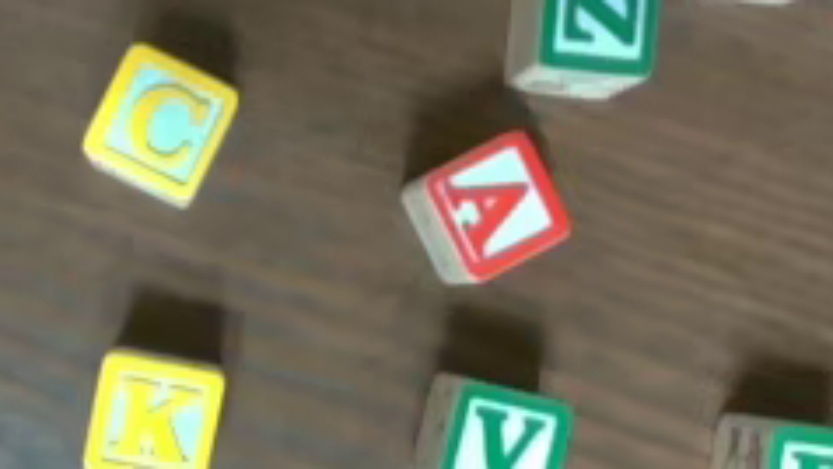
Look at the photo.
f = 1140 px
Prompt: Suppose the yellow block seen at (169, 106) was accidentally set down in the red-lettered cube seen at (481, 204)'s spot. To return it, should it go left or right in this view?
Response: left

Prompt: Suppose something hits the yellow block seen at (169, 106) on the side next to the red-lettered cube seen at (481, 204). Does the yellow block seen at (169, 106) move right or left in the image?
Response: left

